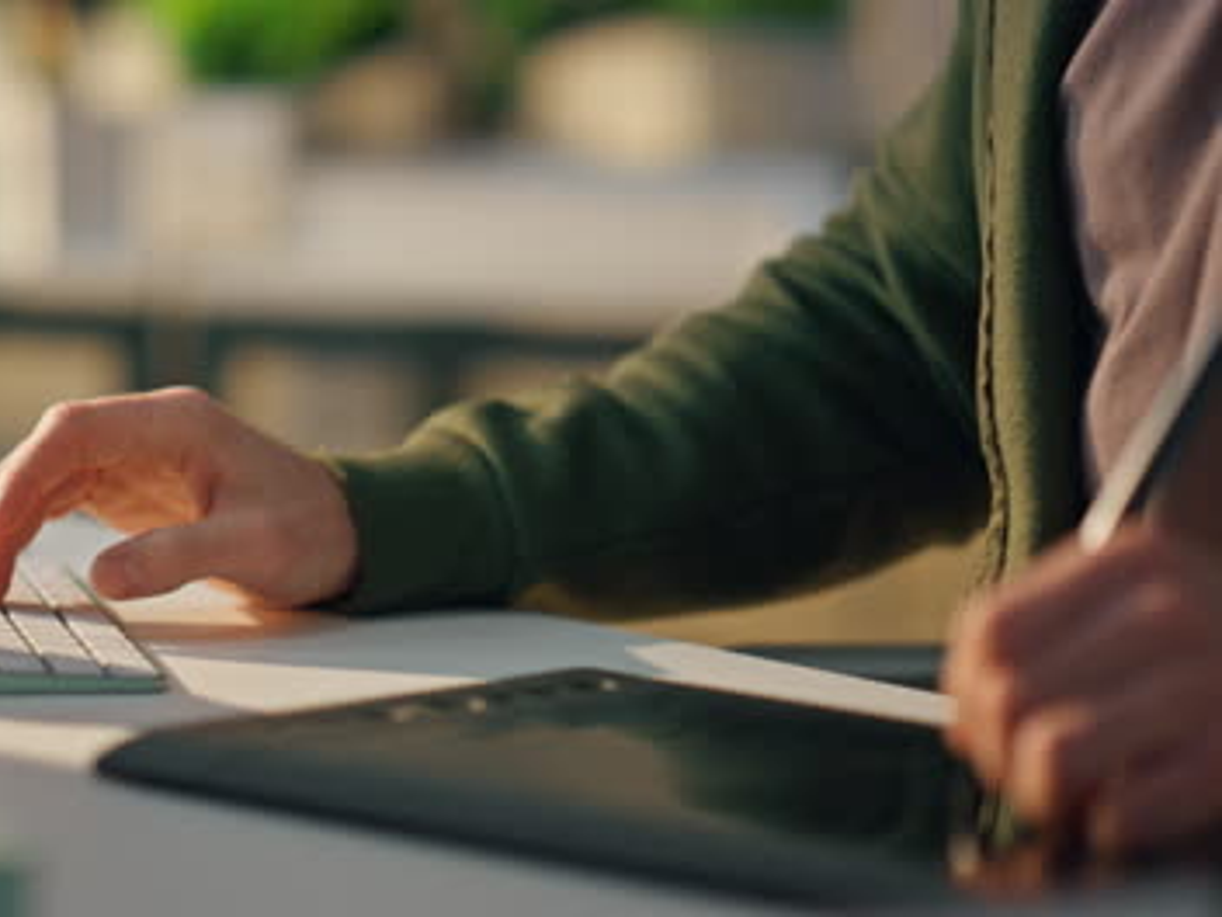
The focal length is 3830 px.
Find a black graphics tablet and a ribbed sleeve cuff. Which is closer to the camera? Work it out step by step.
Black graphics tablet: at (612, 783), depth ~ 115.8 cm
Ribbed sleeve cuff: at (425, 529), depth ~ 151.4 cm
Comparison: 115.8 < 151.4
Answer: black graphics tablet
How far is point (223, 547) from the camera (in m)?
1.474
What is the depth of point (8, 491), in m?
1.449
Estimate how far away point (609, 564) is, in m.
1.569
